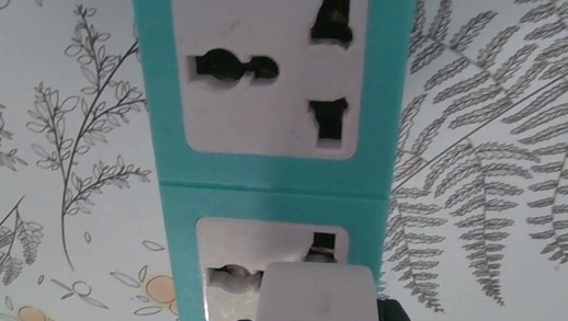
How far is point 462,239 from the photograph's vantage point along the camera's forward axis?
132 millimetres

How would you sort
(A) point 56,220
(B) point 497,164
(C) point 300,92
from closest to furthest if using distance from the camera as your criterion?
(C) point 300,92, (B) point 497,164, (A) point 56,220

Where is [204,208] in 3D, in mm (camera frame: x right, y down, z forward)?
(-17, 11, 102)

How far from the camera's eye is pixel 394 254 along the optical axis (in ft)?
0.450

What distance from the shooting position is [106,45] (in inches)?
4.73

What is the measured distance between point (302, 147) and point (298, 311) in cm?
3.1

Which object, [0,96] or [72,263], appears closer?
[0,96]

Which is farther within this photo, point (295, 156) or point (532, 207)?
point (532, 207)

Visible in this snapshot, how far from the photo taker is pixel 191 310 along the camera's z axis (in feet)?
0.383

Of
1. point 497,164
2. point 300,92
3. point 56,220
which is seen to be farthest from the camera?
point 56,220

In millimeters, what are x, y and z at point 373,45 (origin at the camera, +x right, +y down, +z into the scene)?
(16, -20, 83)

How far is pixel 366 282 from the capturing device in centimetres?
9.0

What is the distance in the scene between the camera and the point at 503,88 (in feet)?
0.367

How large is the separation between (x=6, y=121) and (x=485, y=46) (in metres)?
0.129

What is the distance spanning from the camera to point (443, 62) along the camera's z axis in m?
0.111

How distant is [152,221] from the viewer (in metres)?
0.144

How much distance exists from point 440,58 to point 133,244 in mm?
106

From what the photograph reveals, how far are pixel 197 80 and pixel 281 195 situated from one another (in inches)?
1.13

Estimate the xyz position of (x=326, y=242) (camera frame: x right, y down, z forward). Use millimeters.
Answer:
(9, 18, 105)

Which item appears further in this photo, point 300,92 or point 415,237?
point 415,237

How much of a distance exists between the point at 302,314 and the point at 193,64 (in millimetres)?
51

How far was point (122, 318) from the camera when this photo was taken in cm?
16.5

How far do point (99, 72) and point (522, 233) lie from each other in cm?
12.2
